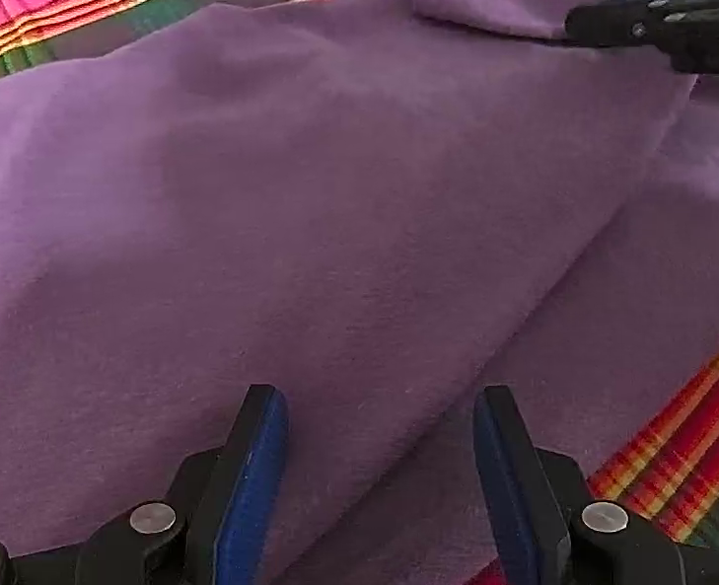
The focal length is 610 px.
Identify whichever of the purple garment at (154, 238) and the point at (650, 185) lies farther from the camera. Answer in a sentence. The point at (650, 185) is further.
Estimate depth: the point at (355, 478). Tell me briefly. Approximately 0.123 m.
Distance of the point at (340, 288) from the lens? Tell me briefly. 0.147 m or so.
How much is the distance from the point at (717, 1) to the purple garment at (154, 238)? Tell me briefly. About 0.183 m, straight-line.
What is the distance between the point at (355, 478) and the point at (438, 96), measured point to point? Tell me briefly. Around 0.130 m, point to point.
